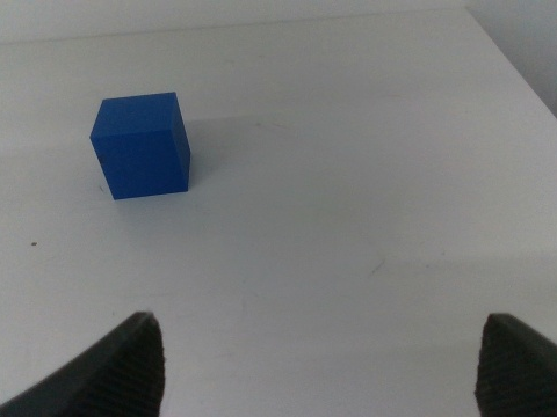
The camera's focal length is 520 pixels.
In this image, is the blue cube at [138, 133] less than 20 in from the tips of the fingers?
Yes
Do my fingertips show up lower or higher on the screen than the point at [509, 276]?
Lower
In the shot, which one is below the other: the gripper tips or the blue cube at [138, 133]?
The gripper tips
